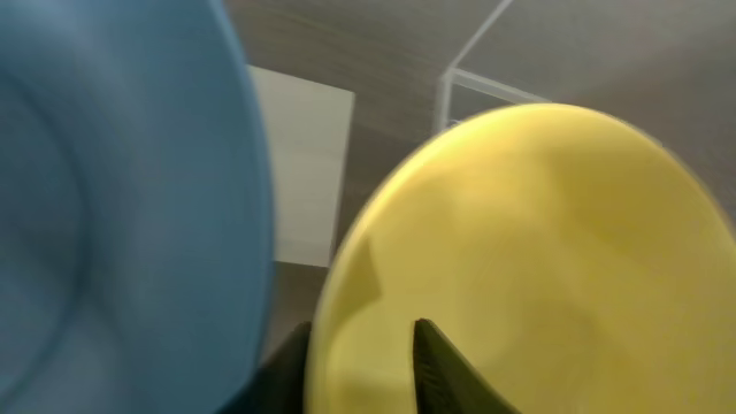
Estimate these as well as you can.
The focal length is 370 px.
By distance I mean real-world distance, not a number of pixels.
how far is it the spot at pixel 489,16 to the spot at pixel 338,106 roughly 10 centimetres
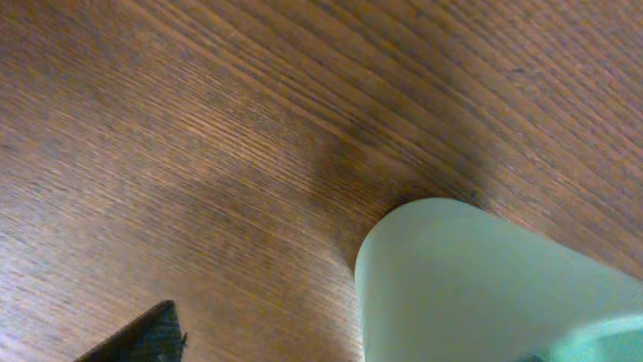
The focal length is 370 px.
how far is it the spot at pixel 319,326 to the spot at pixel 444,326 roughly 9 centimetres
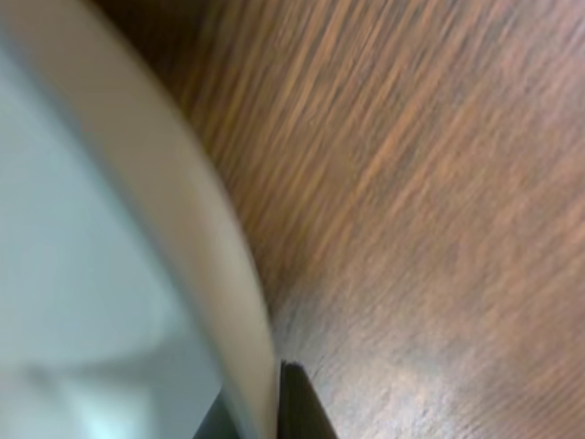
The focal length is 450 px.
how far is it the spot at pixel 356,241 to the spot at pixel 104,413 roughly 10 centimetres
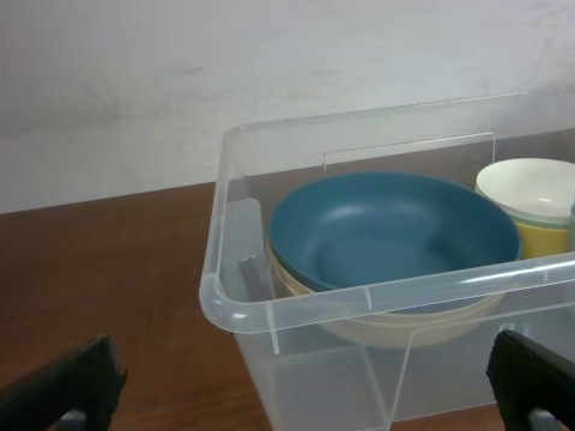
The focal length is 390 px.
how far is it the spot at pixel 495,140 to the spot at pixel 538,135 roughly 5 centimetres
